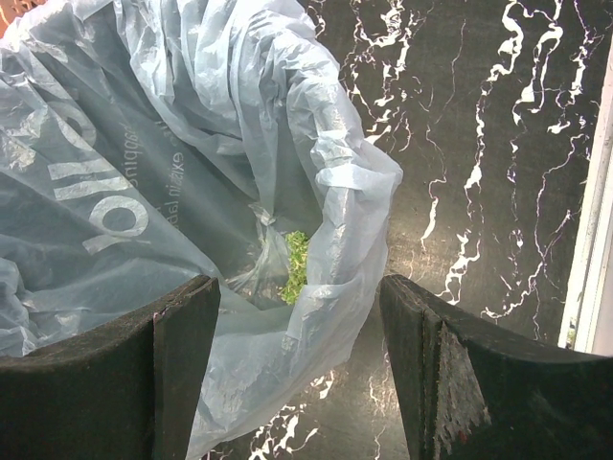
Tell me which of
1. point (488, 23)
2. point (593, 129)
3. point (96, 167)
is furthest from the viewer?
point (488, 23)

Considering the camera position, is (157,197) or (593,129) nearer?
(157,197)

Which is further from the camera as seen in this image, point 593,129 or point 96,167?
point 593,129

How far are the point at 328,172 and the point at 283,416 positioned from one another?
34.6 cm

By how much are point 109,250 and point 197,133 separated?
0.398 feet

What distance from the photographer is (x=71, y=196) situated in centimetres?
25.2

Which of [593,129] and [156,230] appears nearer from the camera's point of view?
[156,230]

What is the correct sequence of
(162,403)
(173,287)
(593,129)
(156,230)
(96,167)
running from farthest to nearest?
(593,129) → (173,287) → (156,230) → (96,167) → (162,403)

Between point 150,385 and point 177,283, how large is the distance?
24.9 cm

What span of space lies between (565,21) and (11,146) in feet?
1.76

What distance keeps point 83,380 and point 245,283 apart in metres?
0.36

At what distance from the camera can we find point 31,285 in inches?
9.48

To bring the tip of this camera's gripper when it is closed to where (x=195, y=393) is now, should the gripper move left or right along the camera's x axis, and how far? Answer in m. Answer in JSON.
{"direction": "left", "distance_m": 0.029}

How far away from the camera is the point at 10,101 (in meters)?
0.21

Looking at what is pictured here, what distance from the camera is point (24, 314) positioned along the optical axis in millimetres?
225

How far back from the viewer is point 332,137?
163 millimetres

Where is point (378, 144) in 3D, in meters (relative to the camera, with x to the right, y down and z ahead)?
(0.083, -0.104, 0.439)

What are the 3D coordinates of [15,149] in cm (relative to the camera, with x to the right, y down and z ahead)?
(-17.4, -5.0, 22.2)

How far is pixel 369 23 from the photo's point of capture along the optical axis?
0.46 meters

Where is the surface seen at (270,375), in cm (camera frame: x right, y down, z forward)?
(-1.5, 5.7, 15.3)

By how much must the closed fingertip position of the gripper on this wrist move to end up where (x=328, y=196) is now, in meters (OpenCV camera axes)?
(0.017, -0.033, 0.016)

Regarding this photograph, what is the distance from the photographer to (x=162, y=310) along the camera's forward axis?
0.352 feet

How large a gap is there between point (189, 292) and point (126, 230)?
0.642 feet

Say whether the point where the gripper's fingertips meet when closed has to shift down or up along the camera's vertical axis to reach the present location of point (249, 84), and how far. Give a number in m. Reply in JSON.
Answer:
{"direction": "up", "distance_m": 0.094}

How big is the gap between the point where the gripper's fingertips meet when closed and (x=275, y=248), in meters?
0.28

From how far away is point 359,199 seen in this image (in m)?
0.16

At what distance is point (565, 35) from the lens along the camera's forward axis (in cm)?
41.5
